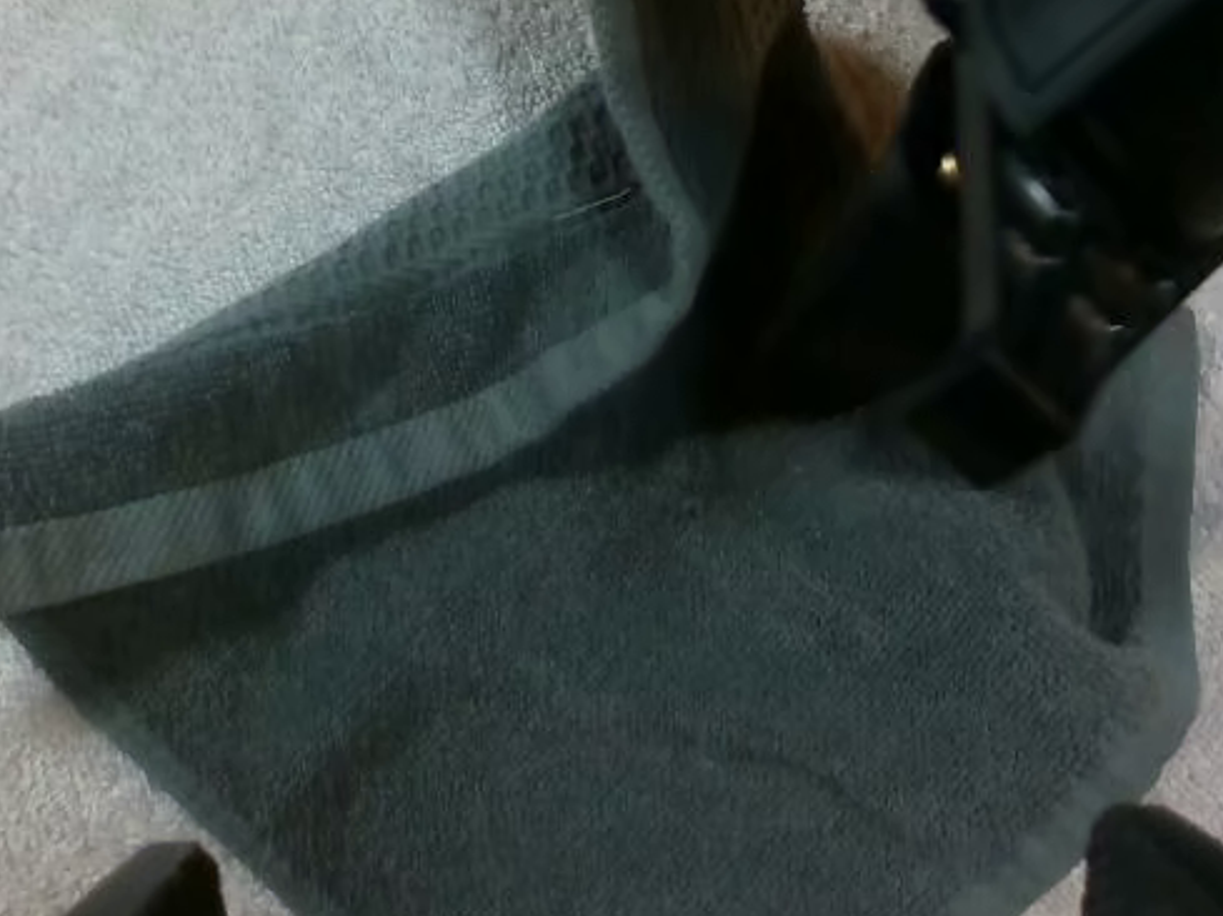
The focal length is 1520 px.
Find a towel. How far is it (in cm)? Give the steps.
Location: (659, 737)
Endpoints: (312, 263), (1027, 904)
Size in pixels = √((1027 - 312)² + (904 - 263)²) = 960 px
True size ≈ 21.9 cm
Distance from the camera = focal length · true size / size in pixels = 1520 · 21.9 / 960 = 34.7 cm
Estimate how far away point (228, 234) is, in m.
0.358
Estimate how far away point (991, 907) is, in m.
0.343
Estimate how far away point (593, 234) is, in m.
0.362
